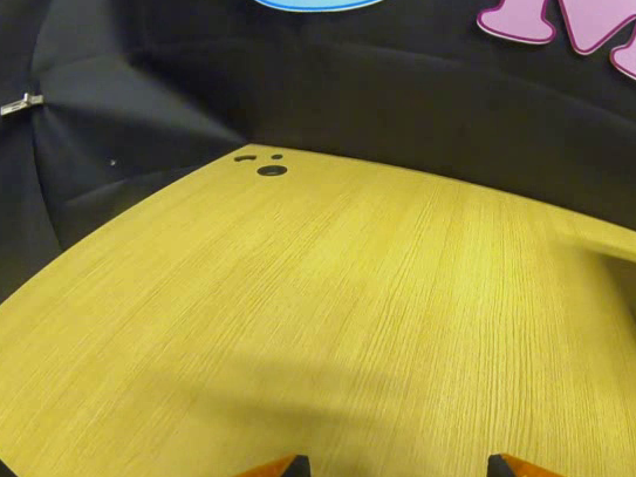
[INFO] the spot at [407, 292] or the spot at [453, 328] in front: The spot at [453, 328]
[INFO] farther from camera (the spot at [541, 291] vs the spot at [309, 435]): The spot at [541, 291]
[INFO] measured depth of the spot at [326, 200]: 56 centimeters
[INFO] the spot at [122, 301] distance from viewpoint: 36 centimeters
